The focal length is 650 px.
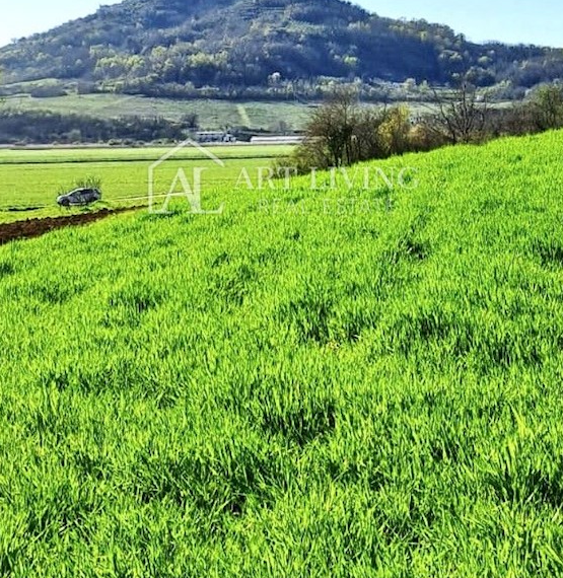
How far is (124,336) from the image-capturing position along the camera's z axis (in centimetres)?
647

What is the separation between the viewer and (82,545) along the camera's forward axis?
339 centimetres

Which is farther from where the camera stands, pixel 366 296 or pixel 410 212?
pixel 410 212

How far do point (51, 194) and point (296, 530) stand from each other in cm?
7300

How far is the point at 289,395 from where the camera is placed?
15.3 feet

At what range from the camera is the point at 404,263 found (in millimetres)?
7755

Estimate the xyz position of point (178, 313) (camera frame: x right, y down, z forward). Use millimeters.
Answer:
(-1082, 217, 6997)

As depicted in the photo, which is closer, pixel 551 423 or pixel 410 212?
pixel 551 423

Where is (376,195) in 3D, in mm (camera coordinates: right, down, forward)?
(1855, -1863, 12532)

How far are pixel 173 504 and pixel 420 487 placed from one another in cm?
130

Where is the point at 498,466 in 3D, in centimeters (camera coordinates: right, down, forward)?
(112, 88, 357)

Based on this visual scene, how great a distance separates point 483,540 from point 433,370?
1978 mm

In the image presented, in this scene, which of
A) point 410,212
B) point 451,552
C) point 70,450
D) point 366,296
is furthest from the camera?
point 410,212

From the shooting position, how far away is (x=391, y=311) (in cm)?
615

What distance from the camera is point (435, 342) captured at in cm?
544

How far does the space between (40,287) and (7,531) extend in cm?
576

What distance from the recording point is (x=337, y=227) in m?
10.0

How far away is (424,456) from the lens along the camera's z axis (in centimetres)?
380

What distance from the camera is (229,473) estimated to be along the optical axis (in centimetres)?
398

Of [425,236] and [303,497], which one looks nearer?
[303,497]

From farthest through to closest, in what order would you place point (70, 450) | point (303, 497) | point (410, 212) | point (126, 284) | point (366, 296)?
point (410, 212) > point (126, 284) > point (366, 296) > point (70, 450) > point (303, 497)

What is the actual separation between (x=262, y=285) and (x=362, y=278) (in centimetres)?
117

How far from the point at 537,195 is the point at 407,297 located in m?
4.99
